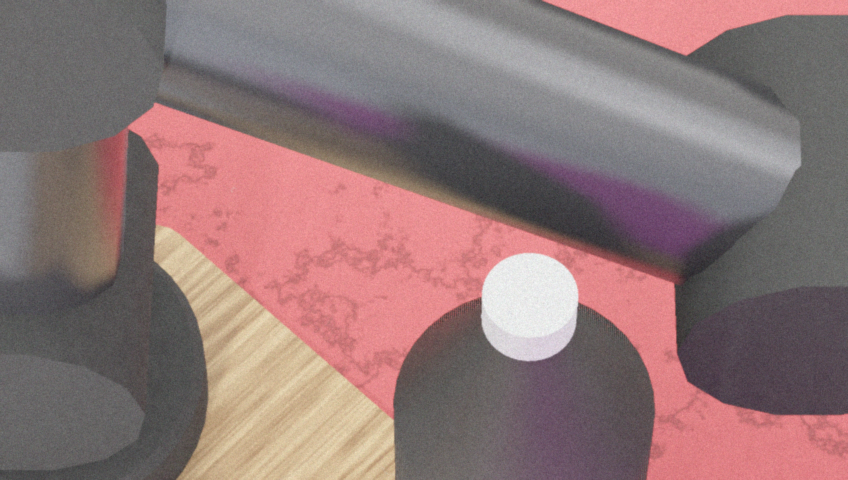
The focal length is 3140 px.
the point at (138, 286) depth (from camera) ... 4 ft.
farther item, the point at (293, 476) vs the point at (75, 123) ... The point at (293, 476).
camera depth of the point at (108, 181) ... 4 ft.
